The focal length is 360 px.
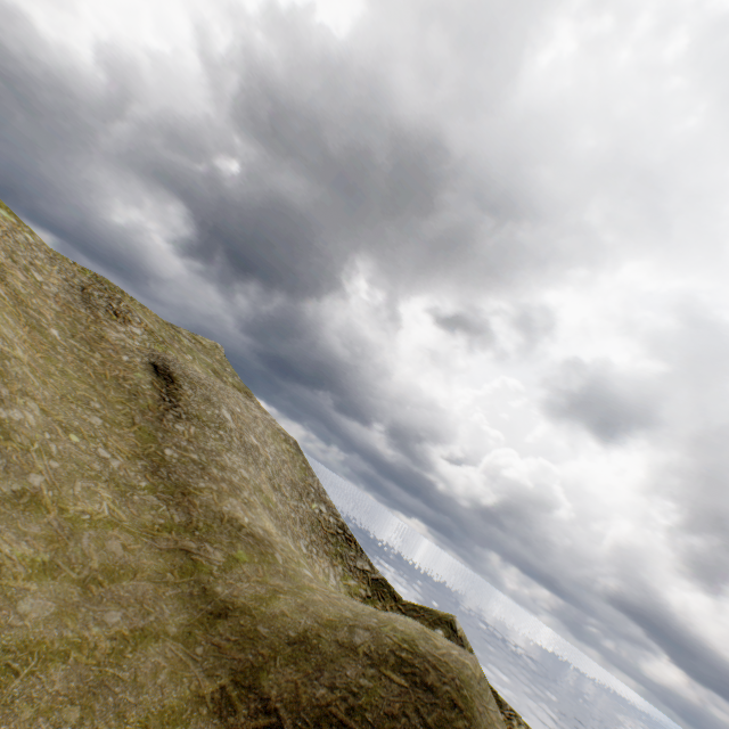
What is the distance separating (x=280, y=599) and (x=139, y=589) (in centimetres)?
649

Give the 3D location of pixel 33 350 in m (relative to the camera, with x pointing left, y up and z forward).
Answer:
(20.07, 0.86, 22.11)

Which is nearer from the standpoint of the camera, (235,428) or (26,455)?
(26,455)

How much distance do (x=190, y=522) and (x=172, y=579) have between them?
4268 millimetres

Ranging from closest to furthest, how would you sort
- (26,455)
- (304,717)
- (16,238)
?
(304,717), (26,455), (16,238)

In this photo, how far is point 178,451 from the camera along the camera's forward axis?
2612cm

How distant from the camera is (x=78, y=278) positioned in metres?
38.8

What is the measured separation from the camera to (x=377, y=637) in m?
17.1

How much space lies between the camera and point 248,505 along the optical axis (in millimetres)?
27094

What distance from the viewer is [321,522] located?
142 feet

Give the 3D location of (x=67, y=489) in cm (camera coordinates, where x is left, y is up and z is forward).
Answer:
(1341, -564, 1647)

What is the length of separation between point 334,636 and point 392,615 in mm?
4993

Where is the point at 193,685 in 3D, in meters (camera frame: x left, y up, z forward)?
(5.92, -11.07, 12.59)

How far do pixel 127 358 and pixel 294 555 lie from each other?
22.7 metres

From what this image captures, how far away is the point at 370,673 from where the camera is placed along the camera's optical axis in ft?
49.9

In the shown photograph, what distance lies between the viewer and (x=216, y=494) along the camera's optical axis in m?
24.5

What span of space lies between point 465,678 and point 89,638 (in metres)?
15.4

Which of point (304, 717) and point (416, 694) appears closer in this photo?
point (304, 717)

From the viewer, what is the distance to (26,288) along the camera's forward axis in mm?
27344

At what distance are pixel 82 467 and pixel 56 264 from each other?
2984 cm

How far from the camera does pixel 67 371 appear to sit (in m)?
24.0

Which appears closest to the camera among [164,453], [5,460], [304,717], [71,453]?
[304,717]

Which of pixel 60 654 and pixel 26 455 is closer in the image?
pixel 60 654
